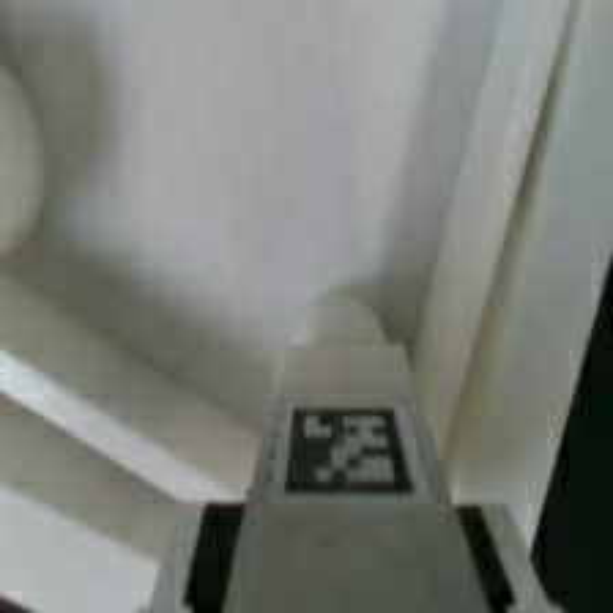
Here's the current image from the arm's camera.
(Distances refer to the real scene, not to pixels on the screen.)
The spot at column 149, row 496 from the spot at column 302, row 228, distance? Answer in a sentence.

It comes to 0.062 m.

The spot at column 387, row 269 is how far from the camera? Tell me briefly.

Roughly 0.132 m.

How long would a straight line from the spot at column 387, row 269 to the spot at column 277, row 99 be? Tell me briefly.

Just about 0.043 m.

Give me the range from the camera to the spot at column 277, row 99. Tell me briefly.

Close to 0.125 m.

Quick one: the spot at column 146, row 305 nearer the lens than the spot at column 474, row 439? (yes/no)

no

